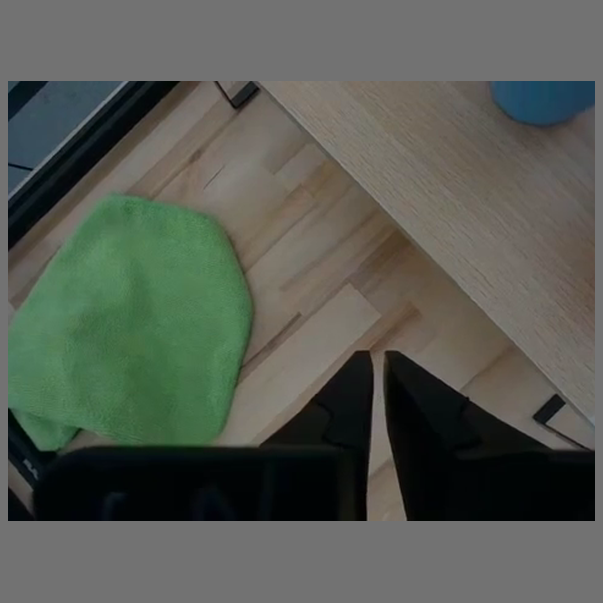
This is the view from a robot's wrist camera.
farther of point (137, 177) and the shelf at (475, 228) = point (137, 177)
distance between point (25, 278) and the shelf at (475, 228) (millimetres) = 408
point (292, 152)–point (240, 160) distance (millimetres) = 48
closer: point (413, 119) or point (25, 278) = point (413, 119)
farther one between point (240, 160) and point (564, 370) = point (240, 160)
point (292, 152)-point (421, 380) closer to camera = point (421, 380)
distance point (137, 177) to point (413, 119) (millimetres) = 282
